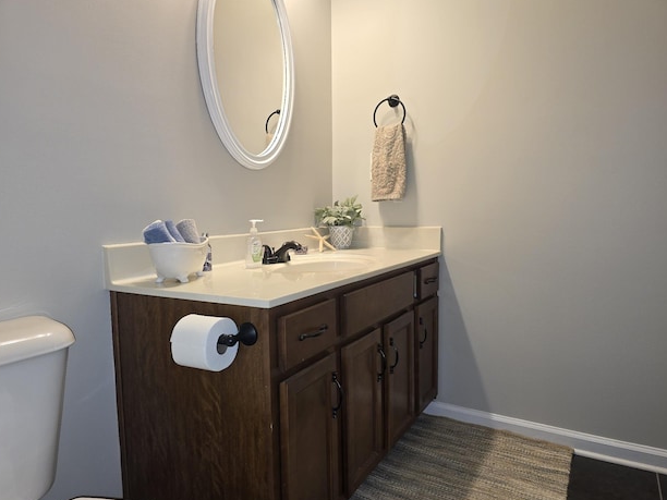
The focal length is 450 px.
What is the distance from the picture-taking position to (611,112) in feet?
5.77

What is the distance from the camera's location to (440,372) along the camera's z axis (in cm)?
219

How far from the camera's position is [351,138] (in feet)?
7.64

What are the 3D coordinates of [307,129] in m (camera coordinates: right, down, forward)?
(-0.12, -0.58, 2.18)

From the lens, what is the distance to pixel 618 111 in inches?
68.7

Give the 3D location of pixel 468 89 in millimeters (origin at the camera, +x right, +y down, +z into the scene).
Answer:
(604, -719, 2027)

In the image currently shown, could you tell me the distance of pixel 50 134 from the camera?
1149 mm

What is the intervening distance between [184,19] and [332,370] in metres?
1.24

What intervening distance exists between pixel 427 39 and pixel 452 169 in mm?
617

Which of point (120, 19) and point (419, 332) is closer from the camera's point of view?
point (120, 19)

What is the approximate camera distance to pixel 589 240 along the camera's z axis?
1831 millimetres

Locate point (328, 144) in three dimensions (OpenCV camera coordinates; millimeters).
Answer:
(-25, -549, 2345)

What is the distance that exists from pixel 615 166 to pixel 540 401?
1.03m

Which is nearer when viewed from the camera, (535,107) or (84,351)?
(84,351)

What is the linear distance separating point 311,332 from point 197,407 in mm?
349

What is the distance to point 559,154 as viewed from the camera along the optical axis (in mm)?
1855

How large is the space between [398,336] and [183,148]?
103cm

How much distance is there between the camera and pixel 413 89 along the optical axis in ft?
7.06

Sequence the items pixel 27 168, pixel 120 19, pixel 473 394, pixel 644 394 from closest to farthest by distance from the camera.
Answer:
pixel 27 168 < pixel 120 19 < pixel 644 394 < pixel 473 394

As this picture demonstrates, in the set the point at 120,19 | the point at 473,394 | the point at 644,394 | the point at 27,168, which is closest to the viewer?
the point at 27,168

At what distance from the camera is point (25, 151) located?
43.3 inches

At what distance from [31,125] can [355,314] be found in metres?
1.00
